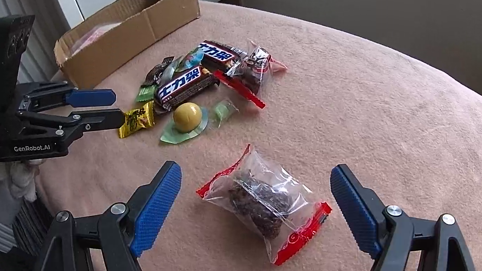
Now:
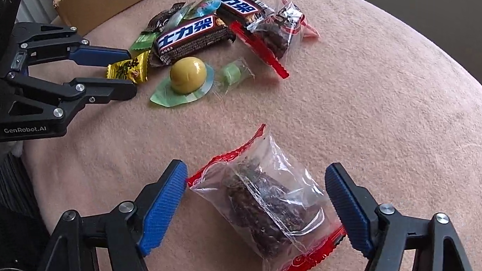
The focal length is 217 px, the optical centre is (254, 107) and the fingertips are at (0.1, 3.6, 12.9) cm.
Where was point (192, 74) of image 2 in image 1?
[191, 115]
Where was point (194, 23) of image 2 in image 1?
[185, 74]
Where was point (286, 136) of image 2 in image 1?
[270, 151]
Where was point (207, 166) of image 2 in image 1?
[212, 180]
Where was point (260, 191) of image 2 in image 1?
[252, 187]
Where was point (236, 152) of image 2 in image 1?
[232, 167]
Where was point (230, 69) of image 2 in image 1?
[219, 108]
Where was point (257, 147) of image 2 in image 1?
[246, 160]
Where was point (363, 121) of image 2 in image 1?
[331, 129]
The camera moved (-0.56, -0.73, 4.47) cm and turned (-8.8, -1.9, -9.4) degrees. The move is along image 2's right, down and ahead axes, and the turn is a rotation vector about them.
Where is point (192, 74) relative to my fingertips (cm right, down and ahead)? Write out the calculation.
Match in image 1: (191, 115)
Lens distortion: small
Without the rotation = (191, 115) rotated by (8.8, 1.9, 9.4) degrees = (200, 72)
Parallax in x = 200 - 192 = 8 px, too small to triangulate
Estimated depth: about 14.7 cm
Right of the camera = (x - centre x) * depth / focal length = (192 - 254) * 14.7 / 217 = -4.2 cm
Down from the camera = (y - centre y) * depth / focal length = (74 - 107) * 14.7 / 217 = -2.2 cm
From the fingertips = (right, down, depth) - fingertips = (-4.2, -2.2, 14.7) - (0.1, 3.6, 12.9) = (-4.3, -5.8, 1.8) cm
Between the fingers? no
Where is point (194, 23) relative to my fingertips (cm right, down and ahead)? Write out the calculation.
Match in image 1: (185, 74)
Lens distortion: small
Without the rotation = (185, 74) rotated by (8.8, 1.9, 9.4) degrees = (200, 29)
Parallax in x = 200 - 194 = 6 px, too small to triangulate
Estimated depth: about 17.3 cm
Right of the camera: about -5.2 cm
Down from the camera: about -7.3 cm
From the fingertips = (right, down, depth) - fingertips = (-5.2, -7.3, 17.3) - (0.1, 3.6, 12.9) = (-5.3, -10.9, 4.4) cm
Between the fingers? no
